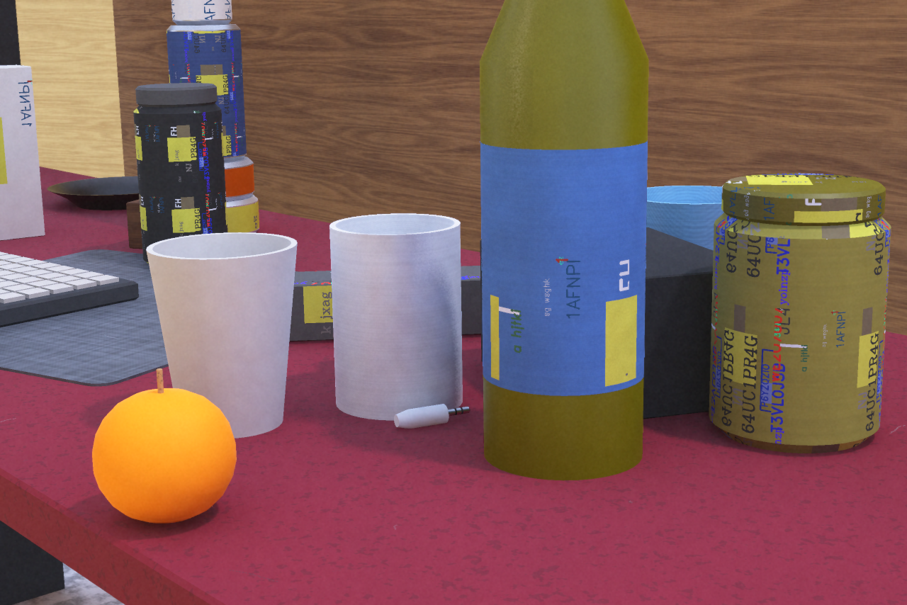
**Need the closer of the plate near (99,188) and the jar near (179,161) to the camera.**
jar

**What's the distance from my viewpoint to the cup near (228,321)? In centimeters, please. Just the number.**
66.4

**What distance separates the mug near (396,313) from the camera? In centimeters, please. Just the number.**
69.7

**What is the direct line distance between the mug near (396,313) and the spot at (862,381)? In centimeters, please. Just the number.**
23.0

**Which object has the greater depth, the spot at (862,381) or the spot at (149,198)?**
spot at (149,198)

**Is the spot at (57,192) out past 220 centimetres from the camera?**
Nope

**Does the spot at (125,207) lie farther from the camera than the spot at (251,273)?**
Yep

